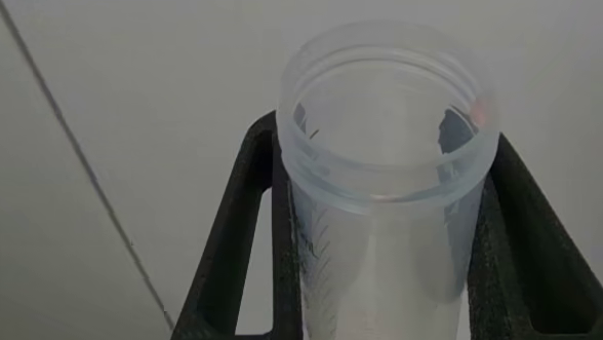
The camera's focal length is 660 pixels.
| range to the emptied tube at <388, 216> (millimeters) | 98 |
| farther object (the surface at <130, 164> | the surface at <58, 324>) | surface at <58, 324> |
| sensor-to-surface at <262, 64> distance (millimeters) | 358 |
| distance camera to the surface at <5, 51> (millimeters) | 415 |
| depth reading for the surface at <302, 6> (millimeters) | 326 |
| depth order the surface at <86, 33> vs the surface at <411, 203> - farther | surface at <86, 33> |
